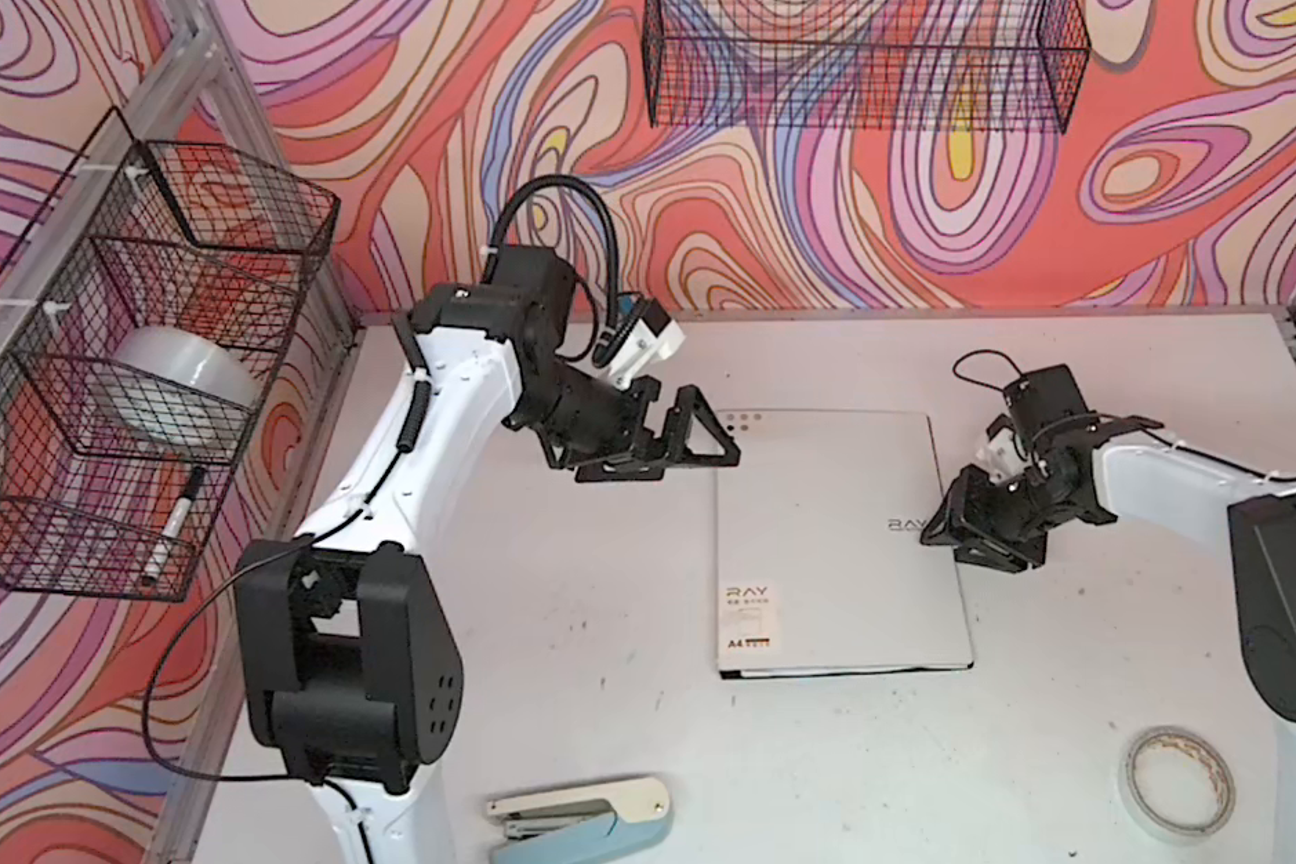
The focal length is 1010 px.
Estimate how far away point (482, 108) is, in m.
1.06
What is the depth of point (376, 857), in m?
0.57
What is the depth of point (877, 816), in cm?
85.6
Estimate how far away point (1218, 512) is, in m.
0.64
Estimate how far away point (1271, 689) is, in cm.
58.8
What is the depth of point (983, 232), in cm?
120.0
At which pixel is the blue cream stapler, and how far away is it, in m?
(567, 831), 0.822 m
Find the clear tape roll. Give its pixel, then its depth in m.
(1136, 809), 0.846 m
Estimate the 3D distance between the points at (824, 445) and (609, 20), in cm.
48.4
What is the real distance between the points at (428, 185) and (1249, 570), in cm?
92.9
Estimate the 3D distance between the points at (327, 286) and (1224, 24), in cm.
103.2
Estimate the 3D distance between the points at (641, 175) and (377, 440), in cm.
63.3
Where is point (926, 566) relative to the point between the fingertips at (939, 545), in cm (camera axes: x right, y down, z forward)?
-1.3, 2.0, -0.3
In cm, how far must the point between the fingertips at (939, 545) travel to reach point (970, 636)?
10.1
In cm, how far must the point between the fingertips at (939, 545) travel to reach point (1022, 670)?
14.4
